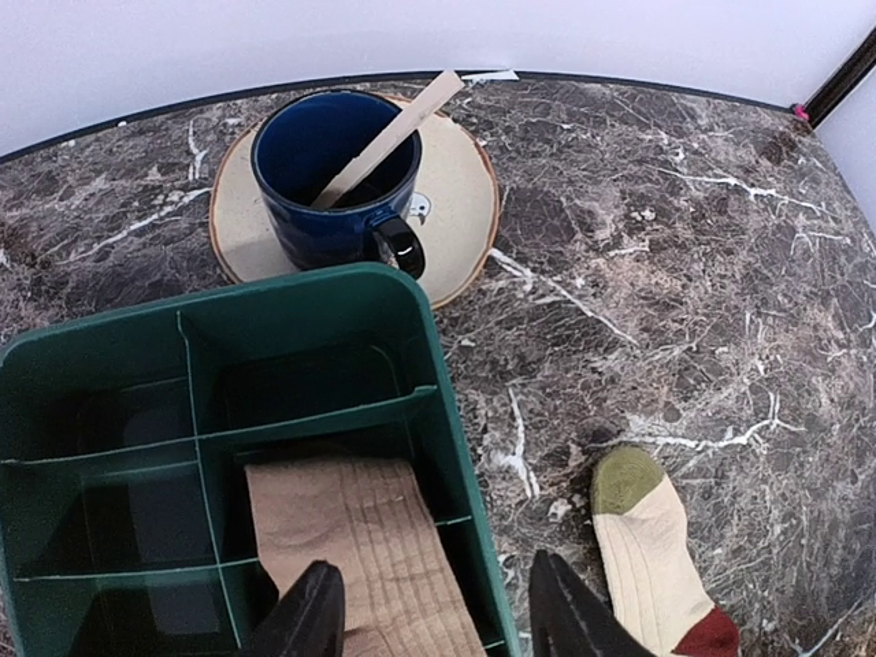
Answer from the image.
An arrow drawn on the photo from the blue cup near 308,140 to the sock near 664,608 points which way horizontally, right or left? Right
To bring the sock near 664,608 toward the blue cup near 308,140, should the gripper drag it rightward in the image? No
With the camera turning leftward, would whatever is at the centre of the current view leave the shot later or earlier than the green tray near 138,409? Earlier
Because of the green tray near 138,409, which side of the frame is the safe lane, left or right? Right
